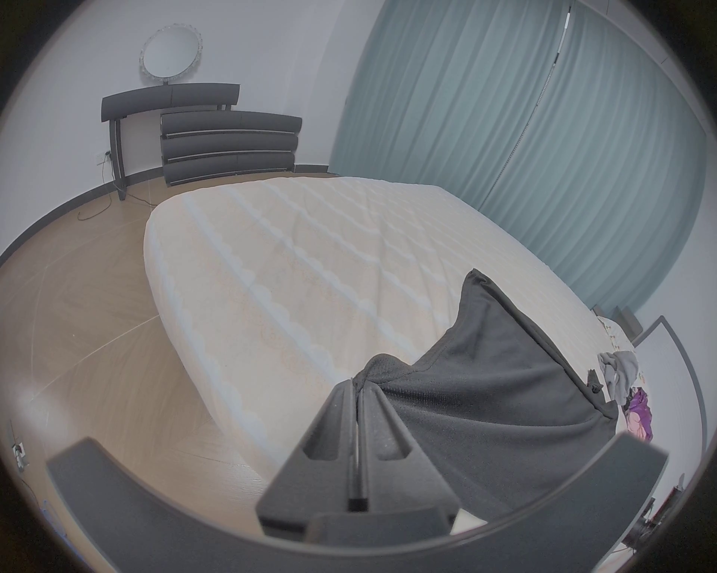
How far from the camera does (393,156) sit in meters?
1.556

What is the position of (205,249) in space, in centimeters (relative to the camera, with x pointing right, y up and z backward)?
(-18.3, 4.4, -19.4)

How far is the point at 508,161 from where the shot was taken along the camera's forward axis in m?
1.023

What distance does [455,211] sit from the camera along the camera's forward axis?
0.761m

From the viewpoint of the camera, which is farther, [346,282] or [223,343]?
[346,282]

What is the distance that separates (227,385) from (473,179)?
1.754m

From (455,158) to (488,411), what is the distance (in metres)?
1.704

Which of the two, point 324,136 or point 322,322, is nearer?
point 322,322

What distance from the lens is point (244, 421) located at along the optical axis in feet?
0.366

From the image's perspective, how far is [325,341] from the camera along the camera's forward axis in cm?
16.8

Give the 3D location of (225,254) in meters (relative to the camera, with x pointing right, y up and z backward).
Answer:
(-0.155, 0.038, -0.199)

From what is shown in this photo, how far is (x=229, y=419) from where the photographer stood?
112mm

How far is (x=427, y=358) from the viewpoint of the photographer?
0.178 metres

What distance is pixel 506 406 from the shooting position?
16.0cm

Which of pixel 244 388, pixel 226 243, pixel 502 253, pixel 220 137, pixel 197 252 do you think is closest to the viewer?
pixel 244 388

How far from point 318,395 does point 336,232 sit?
0.776ft

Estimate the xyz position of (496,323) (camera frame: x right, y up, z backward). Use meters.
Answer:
(0.213, -0.057, -0.256)

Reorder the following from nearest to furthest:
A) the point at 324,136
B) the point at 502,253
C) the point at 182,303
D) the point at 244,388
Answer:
1. the point at 244,388
2. the point at 182,303
3. the point at 502,253
4. the point at 324,136

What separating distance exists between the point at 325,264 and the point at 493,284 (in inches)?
12.02

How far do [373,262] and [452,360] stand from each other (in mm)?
164

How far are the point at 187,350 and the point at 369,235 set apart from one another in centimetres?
30.0

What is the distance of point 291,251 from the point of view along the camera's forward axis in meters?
0.236

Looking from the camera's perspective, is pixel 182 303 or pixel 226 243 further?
pixel 226 243
